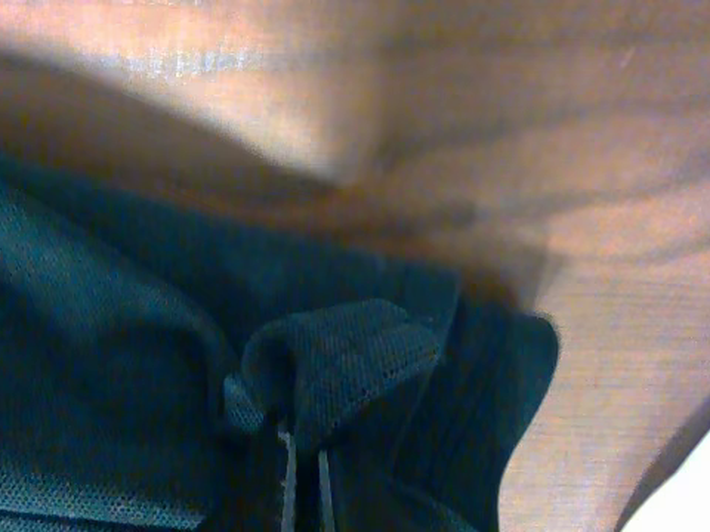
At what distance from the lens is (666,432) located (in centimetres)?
17.8

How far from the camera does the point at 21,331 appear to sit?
0.130 m

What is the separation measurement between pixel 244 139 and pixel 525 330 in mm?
104

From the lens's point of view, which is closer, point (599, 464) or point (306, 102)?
point (306, 102)

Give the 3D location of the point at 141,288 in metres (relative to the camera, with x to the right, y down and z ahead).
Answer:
(-0.063, 0.007, 0.135)

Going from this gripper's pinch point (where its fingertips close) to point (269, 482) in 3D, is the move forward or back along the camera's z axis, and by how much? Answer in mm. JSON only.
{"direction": "back", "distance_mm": 30}

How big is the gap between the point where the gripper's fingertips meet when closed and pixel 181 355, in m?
0.061

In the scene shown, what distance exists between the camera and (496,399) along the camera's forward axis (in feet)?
0.502

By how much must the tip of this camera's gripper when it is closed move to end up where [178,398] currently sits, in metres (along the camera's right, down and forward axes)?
(-0.043, 0.005, 0.044)

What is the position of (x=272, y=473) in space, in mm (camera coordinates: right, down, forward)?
(-12, 29, 67)

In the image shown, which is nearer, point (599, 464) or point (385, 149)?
point (385, 149)

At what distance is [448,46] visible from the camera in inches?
5.08

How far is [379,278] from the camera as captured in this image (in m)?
0.148

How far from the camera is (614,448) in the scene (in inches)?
7.07

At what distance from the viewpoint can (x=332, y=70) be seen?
12.9cm

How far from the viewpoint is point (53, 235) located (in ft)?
0.419

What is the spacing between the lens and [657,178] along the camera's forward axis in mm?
145

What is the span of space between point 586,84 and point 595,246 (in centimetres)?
4.7

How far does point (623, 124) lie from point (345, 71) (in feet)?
0.256

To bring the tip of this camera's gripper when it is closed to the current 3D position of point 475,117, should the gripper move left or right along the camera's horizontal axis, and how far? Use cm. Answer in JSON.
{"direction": "right", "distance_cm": 4.3}

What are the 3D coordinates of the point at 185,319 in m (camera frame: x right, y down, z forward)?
(-0.050, 0.016, 0.137)

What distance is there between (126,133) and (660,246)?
16.1 centimetres

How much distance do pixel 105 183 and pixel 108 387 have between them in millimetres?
61

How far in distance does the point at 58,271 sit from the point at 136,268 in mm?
22
